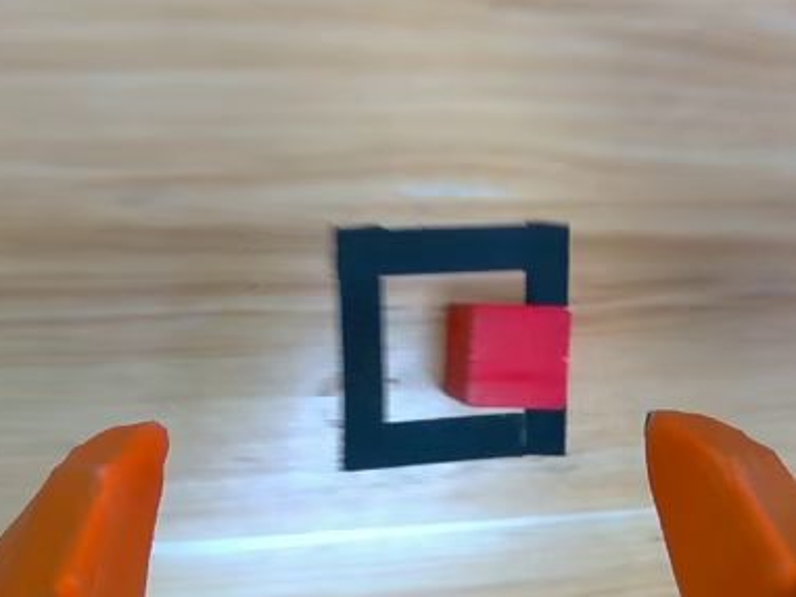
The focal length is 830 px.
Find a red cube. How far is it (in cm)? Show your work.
Position in the image: (506, 349)
Opposite edges: (505, 405), (509, 305)
Span in the image = sqrt((509 - 505)**2 + (405 - 305)**2) = 100 px
Physical span ~ 3.9 cm
Depth = focal length * physical span / span in the image = 830 * 3.9 / 100 = 32.4 cm
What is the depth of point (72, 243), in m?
0.327
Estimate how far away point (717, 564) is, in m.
0.111
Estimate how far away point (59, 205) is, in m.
0.324
